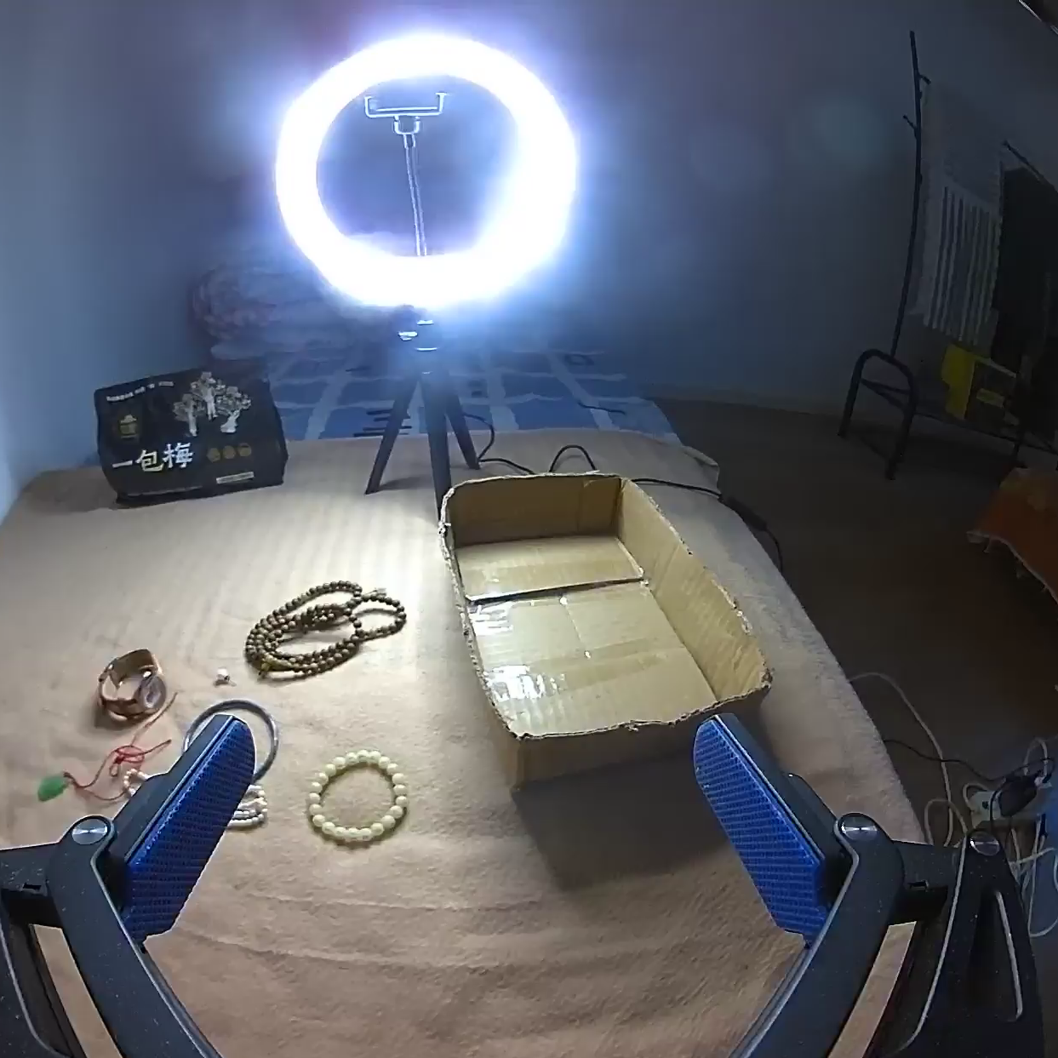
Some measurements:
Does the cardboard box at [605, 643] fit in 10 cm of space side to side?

no

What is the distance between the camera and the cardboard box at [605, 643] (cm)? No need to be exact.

The camera is separated from the cardboard box at [605, 643] by 37 cm.

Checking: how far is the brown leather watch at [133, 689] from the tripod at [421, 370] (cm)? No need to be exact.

The brown leather watch at [133, 689] and the tripod at [421, 370] sit about 37 cm from each other.

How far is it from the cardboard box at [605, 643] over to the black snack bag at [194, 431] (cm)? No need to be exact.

The Euclidean distance from the cardboard box at [605, 643] to the black snack bag at [194, 431] measures 49 cm.

